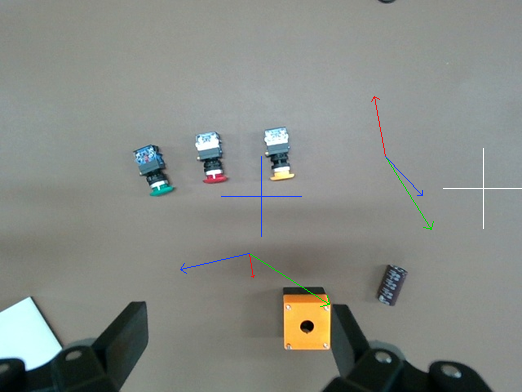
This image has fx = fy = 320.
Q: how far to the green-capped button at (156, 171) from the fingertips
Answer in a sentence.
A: The distance from the fingertips to the green-capped button at (156, 171) is 394mm.
